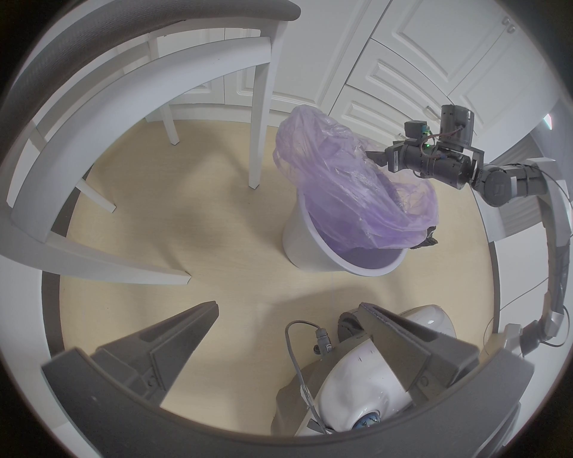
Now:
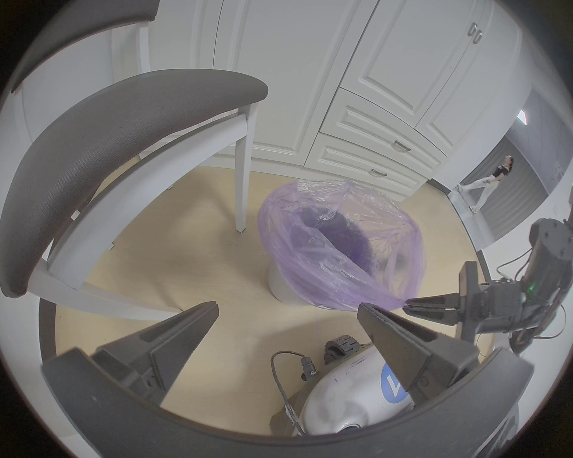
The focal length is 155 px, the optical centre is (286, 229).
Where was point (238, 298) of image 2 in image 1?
[249, 260]
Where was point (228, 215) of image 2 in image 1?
[240, 170]
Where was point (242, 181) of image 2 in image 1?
[259, 123]
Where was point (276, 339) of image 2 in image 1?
[288, 306]
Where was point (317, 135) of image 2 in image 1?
[343, 87]
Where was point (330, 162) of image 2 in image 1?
[355, 119]
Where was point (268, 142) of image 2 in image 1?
[287, 92]
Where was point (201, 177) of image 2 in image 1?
[211, 132]
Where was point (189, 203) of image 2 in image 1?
[198, 158]
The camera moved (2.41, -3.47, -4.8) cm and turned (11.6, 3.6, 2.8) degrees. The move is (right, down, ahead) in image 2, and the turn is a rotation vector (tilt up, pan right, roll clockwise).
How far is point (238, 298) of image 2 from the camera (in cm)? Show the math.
In image 1: (249, 260)
Lens distortion: small
Without the rotation = (249, 260) rotated by (-11.6, -3.6, -2.8) degrees = (238, 298)
Disparity in x = 238 − 238 = 0 px, too small to triangulate
Depth ≈ 41.6 cm
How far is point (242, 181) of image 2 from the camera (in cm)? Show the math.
In image 1: (259, 123)
Lens distortion: too large to triangulate
Depth ≈ 33.3 cm
